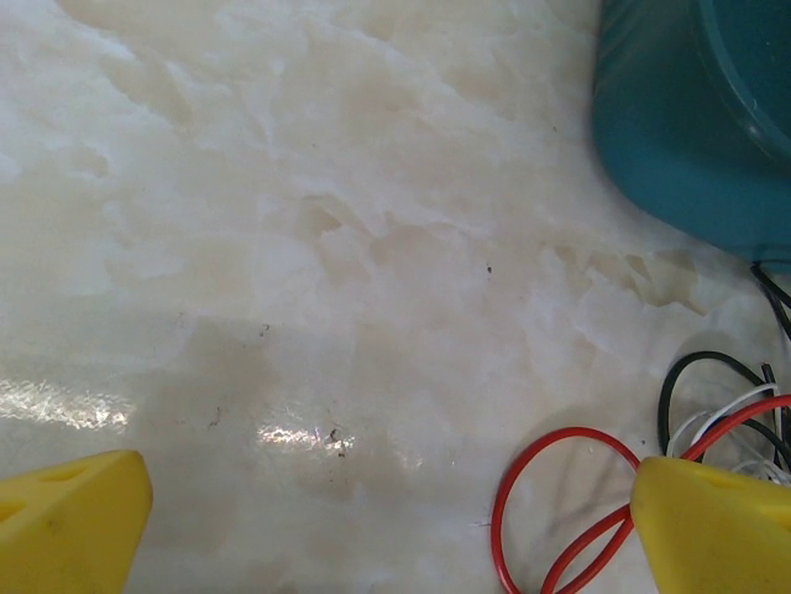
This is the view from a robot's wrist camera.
**190 mm forward along the gripper axis — would that still leave it short of the teal bin seen at column 693, row 89? Answer in JSON.**
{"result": false}

**From the jaws, how far left or right is the teal bin seen at column 693, row 89? I need it in mm. Answer in JSON. Count right as positive.**
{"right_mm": 93}

**Please report the up or down distance, in the wrist camera image, between the gripper's pointing line and the teal bin seen at column 693, row 89. I need it in mm. Answer in JSON. Positive means up.**
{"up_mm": 65}

